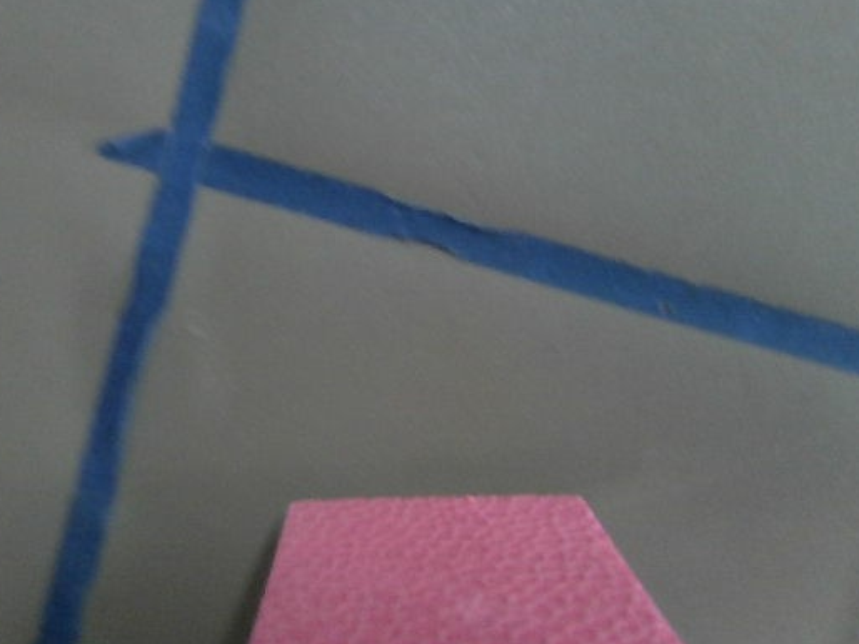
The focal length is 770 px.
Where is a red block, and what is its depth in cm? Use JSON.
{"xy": [426, 578], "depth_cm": 12.9}
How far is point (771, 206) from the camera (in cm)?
17.5
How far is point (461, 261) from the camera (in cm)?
17.5
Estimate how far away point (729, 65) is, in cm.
17.4
